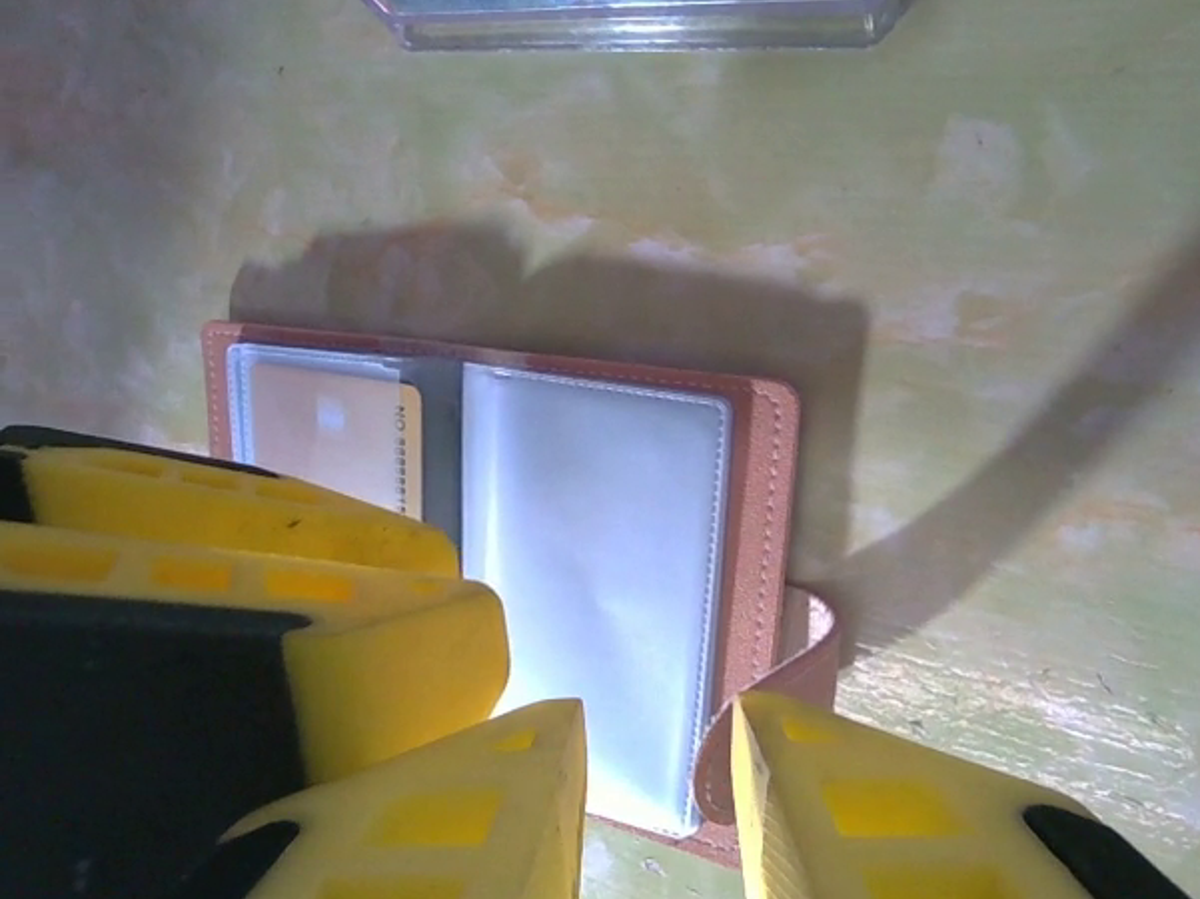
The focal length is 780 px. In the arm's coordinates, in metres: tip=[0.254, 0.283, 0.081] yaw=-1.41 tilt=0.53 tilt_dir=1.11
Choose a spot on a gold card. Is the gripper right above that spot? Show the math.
Gold card: pixel (344, 432)
Where the gripper would land: (800, 573)
Gap right in the picture ≈ -0.103 m
Gap up in the picture ≈ 0.026 m
Picture right, in the arm's axes = (cos(yaw), sin(yaw)) = (cos(-1.41), sin(-1.41)) = (0.160, -0.987)
Picture up, in the arm's axes = (-sin(yaw), cos(yaw)) = (0.987, 0.160)
Move = gap right * picture right + gap up * picture up = -0.103 * (0.160, -0.987) + 0.026 * (0.987, 0.160) = (0.009, 0.106) m
Target = tip + move = (0.254, 0.283) + (0.009, 0.106) = (0.263, 0.389) m
Length of the move = sqrt(0.009^2 + 0.106^2) = 0.106 m
Lined up (within 0.02 m)? 0.106 >= 0.02, so no
